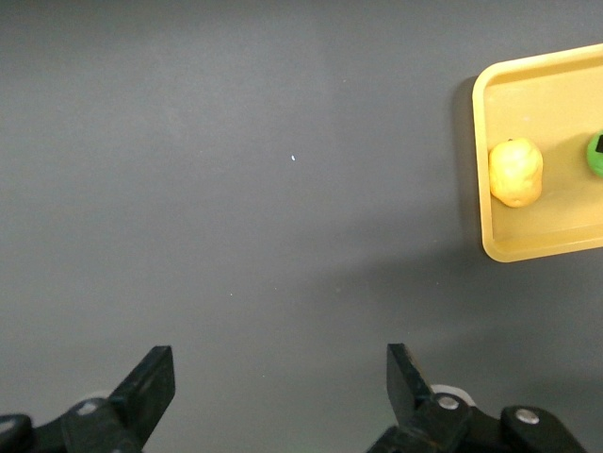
> How far off is pixel x=295, y=440 from whoever took this picture?
[1] 59.1 centimetres
[2] 104.8 centimetres
1
> How far back from the lens is pixel x=462, y=322?
[1] 91.1 centimetres
[2] 150.8 centimetres
[3] 249.6 centimetres
[4] 55.1 centimetres
4
> Depth reading at pixel x=112, y=44?
[1] 23.6 centimetres
[2] 184.5 centimetres
[3] 46.8 centimetres
[4] 92.9 centimetres
3
> How far is pixel x=342, y=130 from me, looking through this camera?
[1] 14.2 centimetres
[2] 26.4 centimetres
[3] 7.6 centimetres
[4] 49.2 centimetres
4
> How far would I have to move to get from pixel x=294, y=303 to pixel x=342, y=130 in a straight line?
[1] 25.6 centimetres
[2] 2.5 centimetres
[3] 11.8 centimetres
[4] 5.4 centimetres
1
> Does pixel x=441, y=112 lie beyond 90 centimetres of the camera?
[1] Yes
[2] No
2
> So how far is pixel x=295, y=440 from pixel x=369, y=243?
[1] 8.2 centimetres
[2] 16.9 centimetres
[3] 34.7 centimetres
[4] 71.4 centimetres
3
